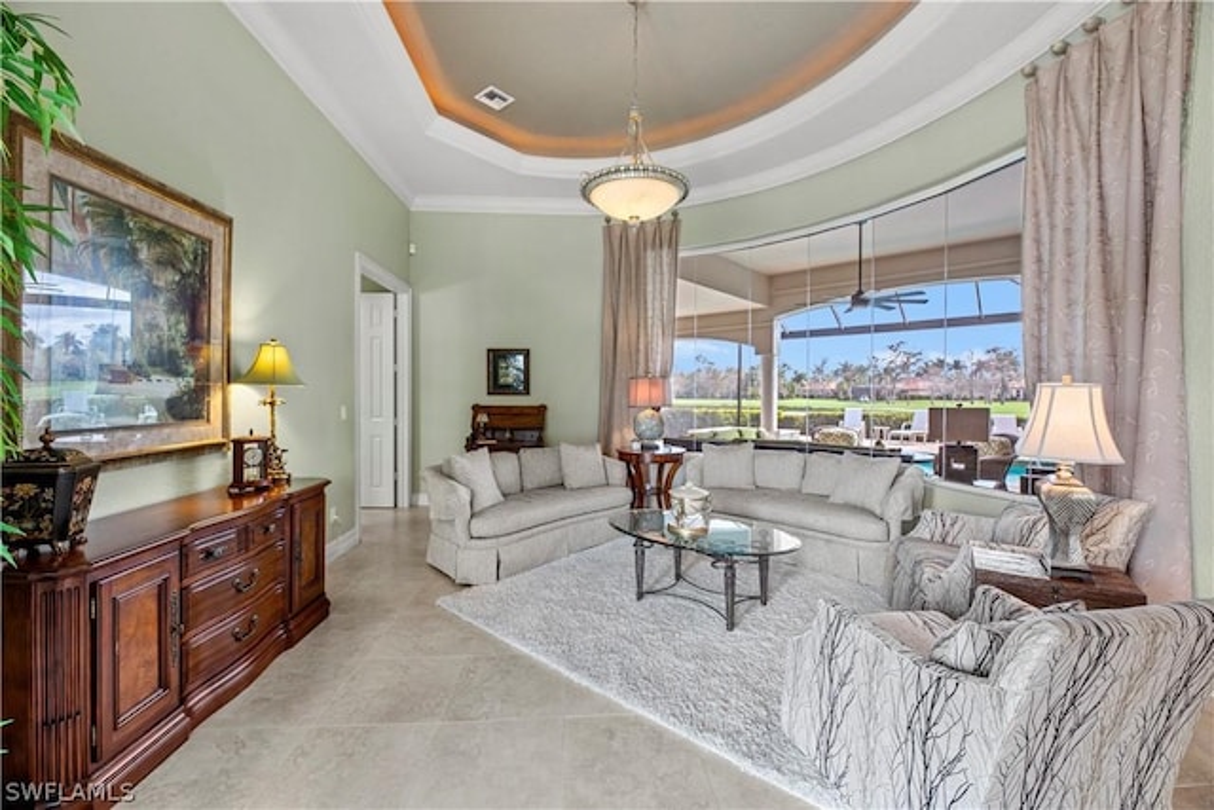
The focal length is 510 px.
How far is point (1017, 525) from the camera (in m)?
2.73
